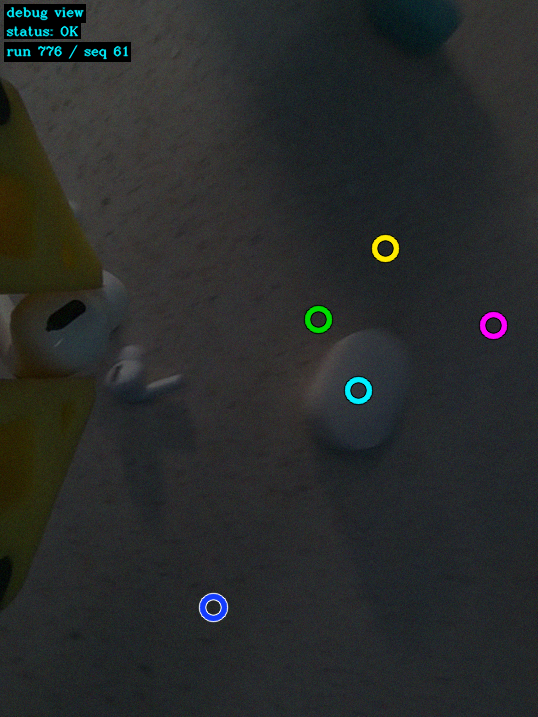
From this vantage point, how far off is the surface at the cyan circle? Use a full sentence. The distance from the camera to the surface at the cyan circle is 10 inches.
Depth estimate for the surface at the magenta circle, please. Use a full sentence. The range from the camera to the surface at the magenta circle is 13 inches.
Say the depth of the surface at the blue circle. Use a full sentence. The depth of the surface at the blue circle is 9 inches.
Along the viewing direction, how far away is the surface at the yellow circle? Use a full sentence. Measured from the camera, the surface at the yellow circle is 12 inches away.
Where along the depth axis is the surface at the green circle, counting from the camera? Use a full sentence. The surface at the green circle has a depth from the camera of 11 inches.
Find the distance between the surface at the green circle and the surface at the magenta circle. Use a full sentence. Going straight from the surface at the green circle to the surface at the magenta circle covers 5 inches.
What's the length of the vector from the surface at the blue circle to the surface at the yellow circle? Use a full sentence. distance from the surface at the blue circle to the surface at the yellow circle is roughly 8 inches
